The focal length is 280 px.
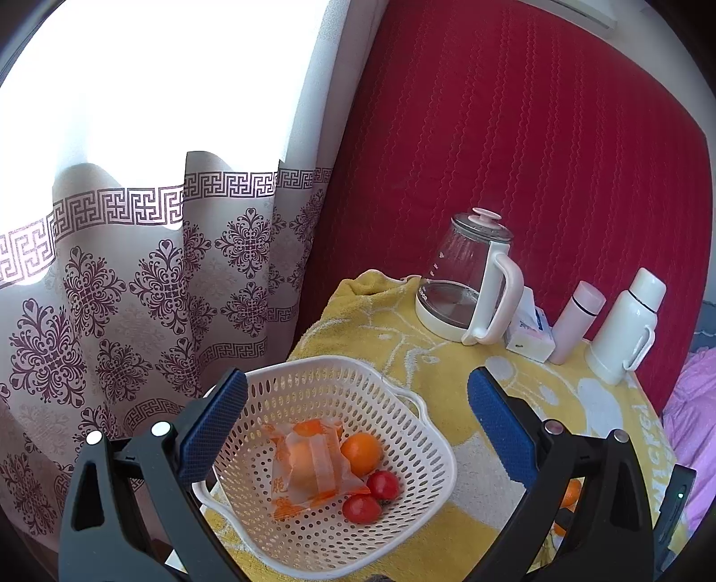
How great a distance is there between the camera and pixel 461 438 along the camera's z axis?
0.266 m

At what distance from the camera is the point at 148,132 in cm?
24.8

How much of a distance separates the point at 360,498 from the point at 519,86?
3.623 feet

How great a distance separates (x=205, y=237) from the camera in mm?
473

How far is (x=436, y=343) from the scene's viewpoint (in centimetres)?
41.7

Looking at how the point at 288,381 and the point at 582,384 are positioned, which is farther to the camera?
the point at 582,384

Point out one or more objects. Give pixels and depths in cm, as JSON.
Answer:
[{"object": "basket", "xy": [430, 475], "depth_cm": 18.0}]

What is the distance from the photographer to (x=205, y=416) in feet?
0.242

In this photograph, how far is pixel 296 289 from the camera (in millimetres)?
807

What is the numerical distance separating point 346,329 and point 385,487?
0.764ft

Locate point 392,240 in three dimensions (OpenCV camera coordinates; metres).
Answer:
(0.118, -0.167, 0.858)

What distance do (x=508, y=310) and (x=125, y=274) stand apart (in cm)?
53.9

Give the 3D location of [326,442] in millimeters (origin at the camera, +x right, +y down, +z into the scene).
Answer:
(-23, 115, 189)

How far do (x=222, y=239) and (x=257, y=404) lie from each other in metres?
0.391

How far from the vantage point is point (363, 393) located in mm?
248

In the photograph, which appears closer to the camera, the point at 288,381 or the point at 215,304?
the point at 288,381

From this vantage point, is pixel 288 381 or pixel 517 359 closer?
pixel 288 381

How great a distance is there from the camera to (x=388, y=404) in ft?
0.754
